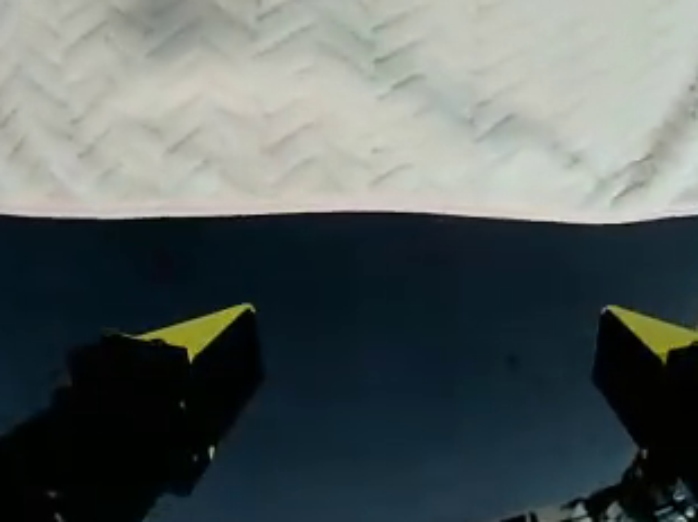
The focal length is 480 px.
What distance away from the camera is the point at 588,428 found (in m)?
0.379

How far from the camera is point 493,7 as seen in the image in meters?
0.194

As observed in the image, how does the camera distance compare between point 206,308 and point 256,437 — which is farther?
point 256,437

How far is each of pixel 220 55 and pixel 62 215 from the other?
128mm

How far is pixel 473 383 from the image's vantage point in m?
0.323

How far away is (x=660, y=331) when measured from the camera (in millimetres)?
80

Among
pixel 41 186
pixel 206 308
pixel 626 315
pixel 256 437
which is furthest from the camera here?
pixel 256 437

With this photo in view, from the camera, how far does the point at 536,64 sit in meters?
0.210

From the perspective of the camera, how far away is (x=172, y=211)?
0.768 ft

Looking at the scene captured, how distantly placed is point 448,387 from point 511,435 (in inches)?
3.69

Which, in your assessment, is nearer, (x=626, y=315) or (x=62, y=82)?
(x=626, y=315)

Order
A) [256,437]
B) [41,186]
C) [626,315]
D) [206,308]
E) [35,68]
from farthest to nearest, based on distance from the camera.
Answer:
[256,437] > [206,308] > [41,186] > [35,68] > [626,315]

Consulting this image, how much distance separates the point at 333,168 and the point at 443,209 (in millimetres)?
62

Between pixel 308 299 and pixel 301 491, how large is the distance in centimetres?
19.8

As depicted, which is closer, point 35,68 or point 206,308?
point 35,68

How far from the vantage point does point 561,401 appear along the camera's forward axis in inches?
13.77

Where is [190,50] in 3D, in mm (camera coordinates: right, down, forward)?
(-76, -91, 194)

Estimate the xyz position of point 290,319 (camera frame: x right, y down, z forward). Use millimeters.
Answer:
(-35, 35, 278)

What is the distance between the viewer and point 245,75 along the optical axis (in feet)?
0.663

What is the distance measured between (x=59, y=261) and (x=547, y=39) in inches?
11.79

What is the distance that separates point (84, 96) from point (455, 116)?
0.186m

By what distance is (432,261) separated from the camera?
26.8 centimetres

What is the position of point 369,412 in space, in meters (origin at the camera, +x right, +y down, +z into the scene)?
(0.011, 0.107, 0.324)
